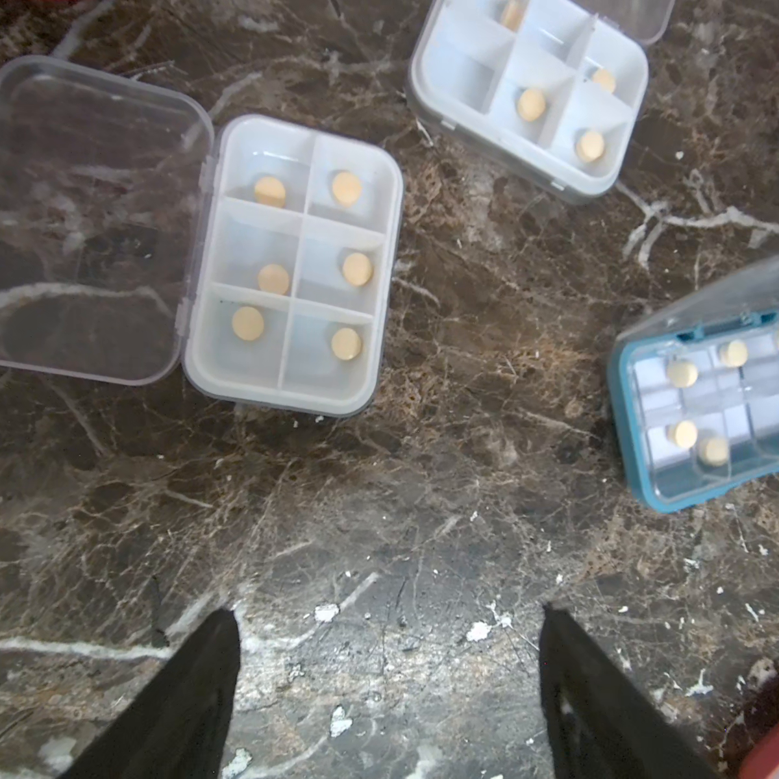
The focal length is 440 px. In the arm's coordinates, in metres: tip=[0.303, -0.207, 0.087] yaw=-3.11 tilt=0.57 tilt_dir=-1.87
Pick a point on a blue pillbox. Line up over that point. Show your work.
Blue pillbox: pixel (727, 431)
Where the gripper would land: (346, 542)
Gap right in the image: about 0.161 m
Gap up in the image: about 0.039 m
Image right, in the arm's axes = (cos(yaw), sin(yaw)) = (cos(-3.11), sin(-3.11)) = (-1.000, -0.032)
Image up, in the arm's axes = (-sin(yaw), cos(yaw)) = (0.032, -1.000)
Move = gap right * image right + gap up * image up = 0.161 * (-1.000, -0.032) + 0.039 * (0.032, -1.000) = (-0.160, -0.044) m
New position = tip + move = (0.303, -0.207) + (-0.160, -0.044) = (0.143, -0.251) m
Length of the move = sqrt((-0.160)^2 + (-0.044)^2) = 0.166 m
Lined up already (within 0.02 m)? 0.166 >= 0.02, so no
